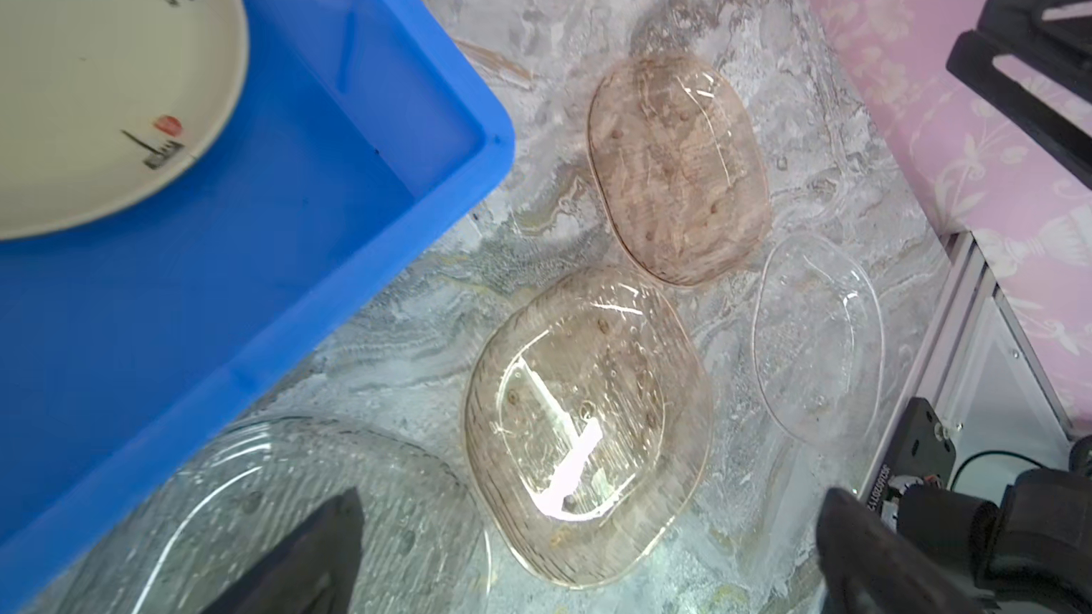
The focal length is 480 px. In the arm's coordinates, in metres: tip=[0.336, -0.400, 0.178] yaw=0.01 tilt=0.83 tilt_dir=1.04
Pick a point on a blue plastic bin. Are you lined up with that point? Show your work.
Blue plastic bin: at (95, 342)
Spot straight below the gripper: (417, 422)
Error right in the picture ≈ -0.117 m
Error up in the picture ≈ 0.034 m
Picture right, in the arm's axes = (cos(yaw), sin(yaw)) = (cos(0.01), sin(0.01)) = (1.000, 0.010)
Picture up, in the arm's axes = (-sin(yaw), cos(yaw)) = (-0.010, 1.000)
Move = error right × picture right + error up × picture up = -0.117 × (1.000, 0.010) + 0.034 × (-0.010, 1.000) = (-0.117, 0.033) m
New position = tip + move = (0.336, -0.400) + (-0.117, 0.033) = (0.219, -0.367) m
Length of the move = √((-0.117)² + 0.033²) = 0.122 m
Lined up (within 0.02 m)? 0.122 ≥ 0.02, so no
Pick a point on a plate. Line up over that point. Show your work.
Plate: at (76, 28)
Spot straight below the gripper: (417, 422)
Error right in the picture ≈ -0.137 m
Error up in the picture ≈ 0.142 m
Picture right, in the arm's axes = (cos(yaw), sin(yaw)) = (cos(0.01), sin(0.01)) = (1.000, 0.010)
Picture up, in the arm's axes = (-sin(yaw), cos(yaw)) = (-0.010, 1.000)
Move = error right × picture right + error up × picture up = -0.137 × (1.000, 0.010) + 0.142 × (-0.010, 1.000) = (-0.138, 0.141) m
New position = tip + move = (0.336, -0.400) + (-0.138, 0.141) = (0.198, -0.259) m
Length of the move = √((-0.138)² + 0.141²) = 0.197 m
Lined up to begin with (within 0.02 m)? 0.197 ≥ 0.02, so no
